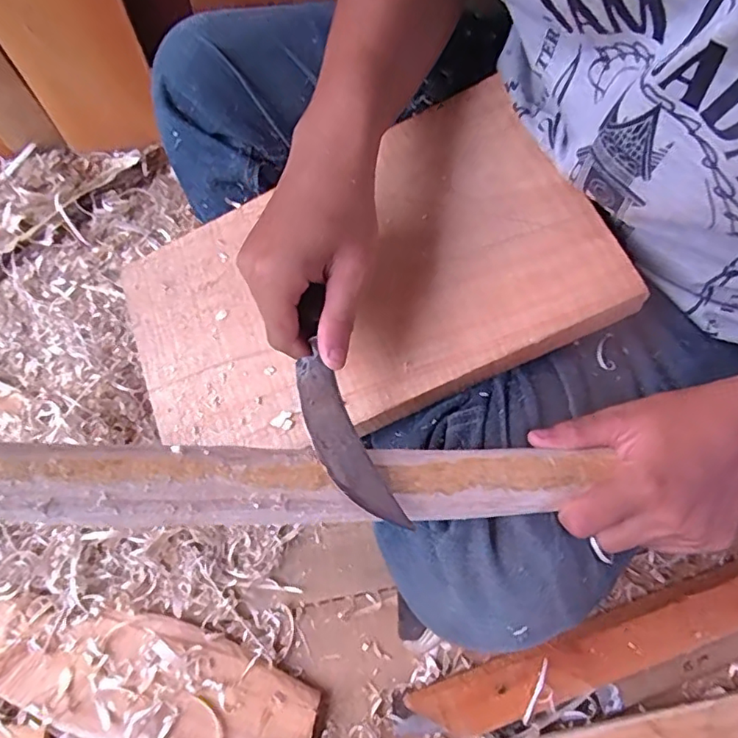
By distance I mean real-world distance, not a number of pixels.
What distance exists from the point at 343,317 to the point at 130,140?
46.3 cm

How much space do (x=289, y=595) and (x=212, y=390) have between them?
240 mm

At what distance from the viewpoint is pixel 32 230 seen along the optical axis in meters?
0.58

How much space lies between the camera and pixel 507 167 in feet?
1.25

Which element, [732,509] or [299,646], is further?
[299,646]

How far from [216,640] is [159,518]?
30.9 cm

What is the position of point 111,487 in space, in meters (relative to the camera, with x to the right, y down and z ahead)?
(-0.112, 0.052, 0.242)

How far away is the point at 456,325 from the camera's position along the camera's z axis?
35.3cm

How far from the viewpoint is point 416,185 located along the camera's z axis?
0.40 m

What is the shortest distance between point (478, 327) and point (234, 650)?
367mm

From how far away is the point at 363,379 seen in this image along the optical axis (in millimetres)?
359

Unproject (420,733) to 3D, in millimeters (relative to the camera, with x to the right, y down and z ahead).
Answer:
(46, 325, 497)

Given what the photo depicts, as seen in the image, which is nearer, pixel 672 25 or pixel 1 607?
pixel 672 25

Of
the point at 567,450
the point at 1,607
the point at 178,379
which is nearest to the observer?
the point at 567,450

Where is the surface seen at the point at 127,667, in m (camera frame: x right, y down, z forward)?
(-0.208, 0.257, 0.480)

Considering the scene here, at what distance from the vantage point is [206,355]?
0.40 metres

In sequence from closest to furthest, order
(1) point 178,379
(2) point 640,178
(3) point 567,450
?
(2) point 640,178 < (3) point 567,450 < (1) point 178,379

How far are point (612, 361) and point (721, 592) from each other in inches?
11.43

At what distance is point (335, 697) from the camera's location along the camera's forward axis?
501 millimetres

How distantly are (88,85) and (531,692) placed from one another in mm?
690

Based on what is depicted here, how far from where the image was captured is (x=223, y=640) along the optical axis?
499 mm

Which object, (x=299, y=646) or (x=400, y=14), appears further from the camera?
(x=299, y=646)

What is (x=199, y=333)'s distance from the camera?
1.318 ft
